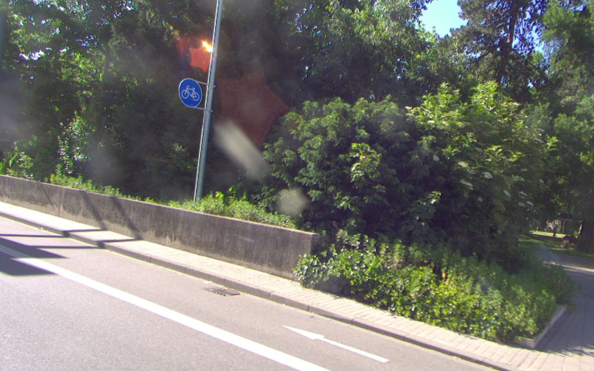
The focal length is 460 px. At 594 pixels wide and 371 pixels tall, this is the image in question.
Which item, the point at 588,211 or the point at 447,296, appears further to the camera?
the point at 588,211

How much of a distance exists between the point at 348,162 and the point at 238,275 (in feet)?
9.05

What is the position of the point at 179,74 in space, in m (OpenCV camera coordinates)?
(-3.18, -2.91, 13.33)

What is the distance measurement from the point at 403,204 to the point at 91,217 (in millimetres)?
8119

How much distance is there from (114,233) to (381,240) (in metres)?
6.75

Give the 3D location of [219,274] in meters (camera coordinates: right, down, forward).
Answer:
(-1.30, 1.47, 8.05)

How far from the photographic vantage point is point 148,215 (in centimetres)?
1081

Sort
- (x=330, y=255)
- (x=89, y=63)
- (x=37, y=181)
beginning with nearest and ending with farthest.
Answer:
(x=330, y=255) → (x=37, y=181) → (x=89, y=63)

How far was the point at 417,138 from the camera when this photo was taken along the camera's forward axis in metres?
8.95

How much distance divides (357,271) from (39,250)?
18.9 ft

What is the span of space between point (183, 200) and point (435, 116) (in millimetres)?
6220

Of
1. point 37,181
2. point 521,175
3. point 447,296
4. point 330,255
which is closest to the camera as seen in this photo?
point 447,296

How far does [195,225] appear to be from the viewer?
9807 mm

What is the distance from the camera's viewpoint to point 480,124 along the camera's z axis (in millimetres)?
9372

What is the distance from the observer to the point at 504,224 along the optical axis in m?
8.03

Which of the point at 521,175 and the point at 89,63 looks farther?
the point at 89,63

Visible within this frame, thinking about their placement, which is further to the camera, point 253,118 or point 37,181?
point 37,181

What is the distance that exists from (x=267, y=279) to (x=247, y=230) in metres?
1.27

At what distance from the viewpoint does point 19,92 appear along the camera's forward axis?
19.0m

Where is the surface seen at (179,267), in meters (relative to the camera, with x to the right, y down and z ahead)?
(-2.08, 1.43, 8.54)

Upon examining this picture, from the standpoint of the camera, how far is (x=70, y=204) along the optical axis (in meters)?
12.9

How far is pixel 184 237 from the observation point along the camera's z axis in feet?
32.9

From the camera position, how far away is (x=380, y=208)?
8642 mm
